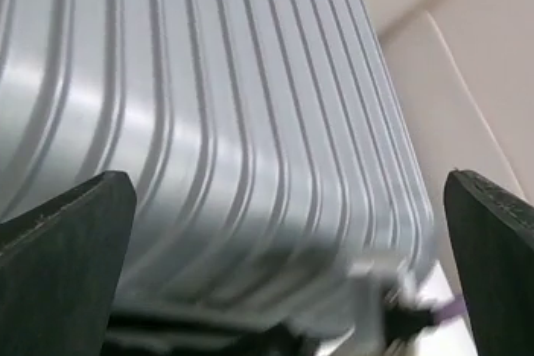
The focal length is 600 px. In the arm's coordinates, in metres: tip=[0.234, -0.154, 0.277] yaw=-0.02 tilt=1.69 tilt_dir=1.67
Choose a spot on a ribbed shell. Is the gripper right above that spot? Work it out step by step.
Ribbed shell: pixel (123, 17)
Going straight down, the gripper lands at: (123, 294)
Offset right in the picture ≈ -0.033 m
Offset up in the picture ≈ 0.119 m
Picture right, in the arm's axes = (cos(yaw), sin(yaw)) = (cos(-0.02), sin(-0.02)) = (1.000, -0.020)
Picture up, in the arm's axes = (-sin(yaw), cos(yaw)) = (0.020, 1.000)
Move = offset right × picture right + offset up × picture up = -0.033 × (1.000, -0.020) + 0.119 × (0.020, 1.000) = (-0.031, 0.120) m
Goal = tip + move = (0.234, -0.154) + (-0.031, 0.120) = (0.203, -0.034) m
Distance to move = √((-0.031)² + 0.120²) = 0.124 m
Lined up (within 0.02 m)? 0.124 ≥ 0.02, so no
